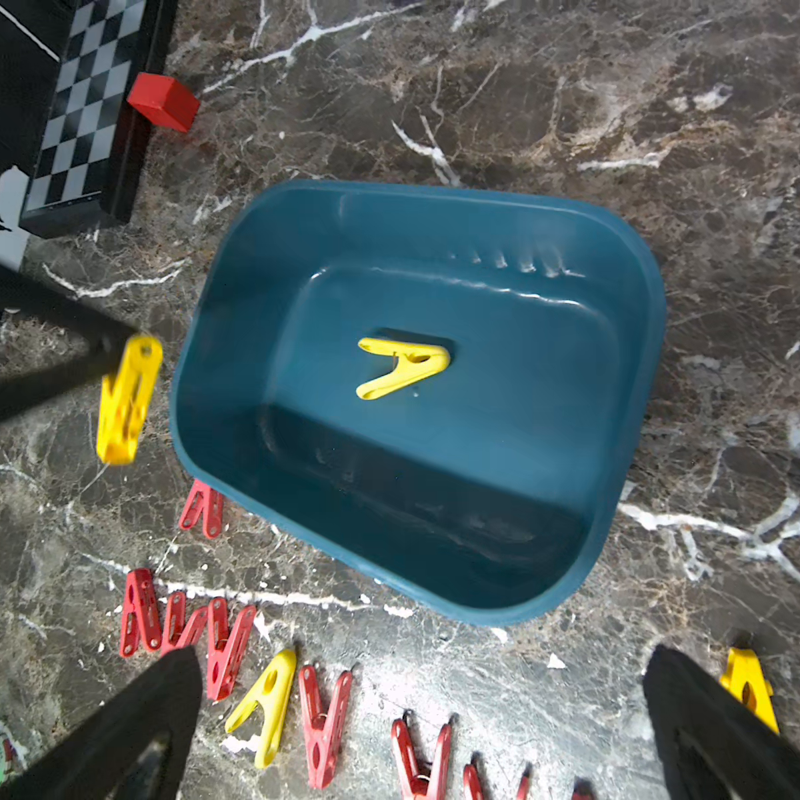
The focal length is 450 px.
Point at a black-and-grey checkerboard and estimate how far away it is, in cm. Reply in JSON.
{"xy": [95, 131], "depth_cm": 43.1}
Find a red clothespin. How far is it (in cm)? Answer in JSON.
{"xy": [321, 735], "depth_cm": 24.6}
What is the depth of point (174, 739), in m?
0.084
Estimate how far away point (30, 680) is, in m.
0.373
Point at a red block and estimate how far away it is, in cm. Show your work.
Pixel: (161, 98)
Opposite edges: (132, 88), (194, 113)
Apparent size = sqrt((194 - 132)^2 + (113 - 88)^2) = 67 px
True size ≈ 6.0 cm
Distance = focal length * true size / apparent size = 450 * 6.0 / 67 = 40.3 cm
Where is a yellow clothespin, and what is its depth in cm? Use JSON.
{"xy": [273, 687], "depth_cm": 26.9}
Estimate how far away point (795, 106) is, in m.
0.217
